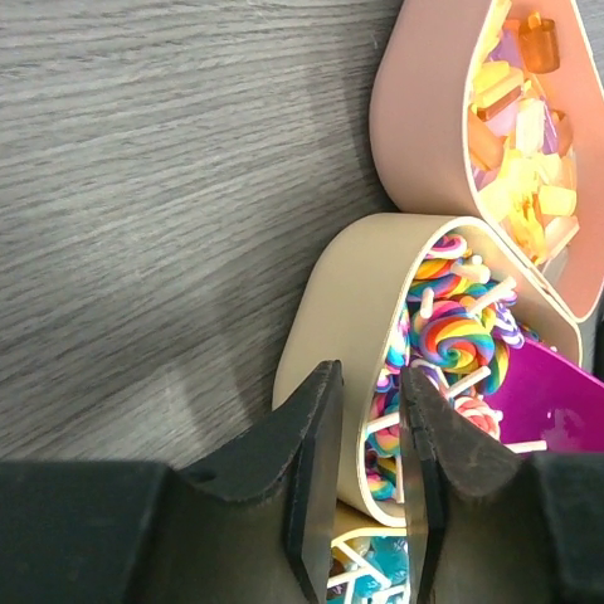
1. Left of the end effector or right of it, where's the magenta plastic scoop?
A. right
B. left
A
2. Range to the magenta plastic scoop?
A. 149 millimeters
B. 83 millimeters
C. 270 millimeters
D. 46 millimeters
C
